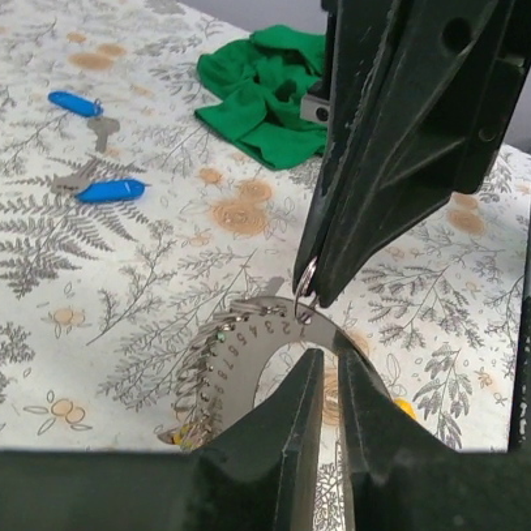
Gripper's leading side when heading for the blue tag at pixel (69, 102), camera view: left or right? left
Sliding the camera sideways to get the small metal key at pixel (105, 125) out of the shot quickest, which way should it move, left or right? right
